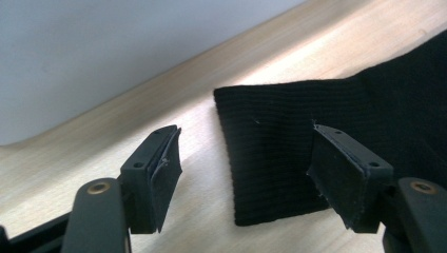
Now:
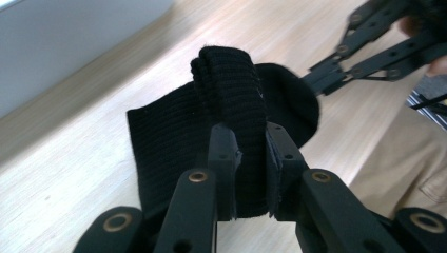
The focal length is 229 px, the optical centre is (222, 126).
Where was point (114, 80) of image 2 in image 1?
[297, 36]
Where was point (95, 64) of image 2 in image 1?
[279, 20]
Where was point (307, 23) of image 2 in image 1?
out of view
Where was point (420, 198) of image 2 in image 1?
out of view
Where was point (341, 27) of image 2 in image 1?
out of view
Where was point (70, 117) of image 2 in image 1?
[257, 62]
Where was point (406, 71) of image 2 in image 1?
out of view
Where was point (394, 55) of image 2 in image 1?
out of view
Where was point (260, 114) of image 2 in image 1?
moved
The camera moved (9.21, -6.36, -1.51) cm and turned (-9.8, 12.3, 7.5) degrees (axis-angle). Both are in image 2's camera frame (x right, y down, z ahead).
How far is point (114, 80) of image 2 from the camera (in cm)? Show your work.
In image 1: (297, 36)
Lens distortion: small
Without the rotation = (297, 36) rotated by (9.8, -12.3, -7.5) degrees = (234, -14)
Parallax in x = 234 - 114 = 120 px
Pixels from centre = 234 - 222 = 12 px
Depth = (focal length × move right - pixels from centre × move ahead) / parallax = (229 × 9.21 - 12 × (-1.51)) / 120 = (2109.09 - (-18.12)) / 120 = 2127.21 / 120 = 17.7 cm
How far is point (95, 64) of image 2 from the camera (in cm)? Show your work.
In image 1: (279, 20)
Lens distortion: small
Without the rotation = (279, 20) rotated by (9.8, -12.3, -7.5) degrees = (214, -33)
Parallax in x = 214 - 95 = 119 px
Pixels from centre = 214 - 222 = -8 px
Depth = (focal length × move right - pixels from centre × move ahead) / parallax = (229 × 9.21 - (-8) × (-1.51)) / 119 = (2109.09 - 12.08) / 119 = 2097.01 / 119 = 17.6 cm
